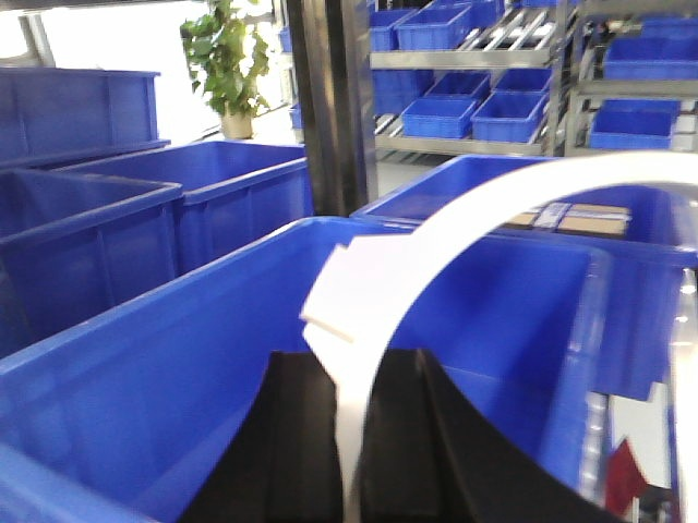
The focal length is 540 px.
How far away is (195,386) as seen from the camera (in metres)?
0.478

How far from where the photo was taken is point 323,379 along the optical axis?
0.104m

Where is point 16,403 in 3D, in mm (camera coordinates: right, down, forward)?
(-206, 100, 336)

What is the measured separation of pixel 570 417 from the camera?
27.6 centimetres

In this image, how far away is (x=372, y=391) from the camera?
0.103m

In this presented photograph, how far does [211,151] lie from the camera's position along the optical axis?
1.226m

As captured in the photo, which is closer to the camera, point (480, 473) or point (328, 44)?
point (480, 473)

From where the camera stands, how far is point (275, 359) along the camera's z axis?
4.46 inches

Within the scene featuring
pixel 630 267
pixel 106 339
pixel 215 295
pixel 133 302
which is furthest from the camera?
pixel 630 267

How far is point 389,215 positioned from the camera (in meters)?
0.731

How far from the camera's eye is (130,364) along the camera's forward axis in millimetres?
412

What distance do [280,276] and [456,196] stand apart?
0.479m

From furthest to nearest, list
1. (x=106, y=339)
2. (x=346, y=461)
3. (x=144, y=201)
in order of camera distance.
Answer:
(x=144, y=201) → (x=106, y=339) → (x=346, y=461)

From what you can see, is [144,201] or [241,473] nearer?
[241,473]

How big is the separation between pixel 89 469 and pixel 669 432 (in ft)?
1.630

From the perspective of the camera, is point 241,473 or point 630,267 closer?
point 241,473

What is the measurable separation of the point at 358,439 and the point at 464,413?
0.020 m

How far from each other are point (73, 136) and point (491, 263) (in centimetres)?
92.2

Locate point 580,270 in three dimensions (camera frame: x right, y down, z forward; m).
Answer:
(0.213, 0.027, 0.510)

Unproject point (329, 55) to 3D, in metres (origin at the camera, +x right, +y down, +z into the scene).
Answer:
(-0.035, -0.291, 0.849)

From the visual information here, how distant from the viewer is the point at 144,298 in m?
0.429

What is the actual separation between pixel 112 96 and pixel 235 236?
549 millimetres

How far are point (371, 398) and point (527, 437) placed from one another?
454 mm
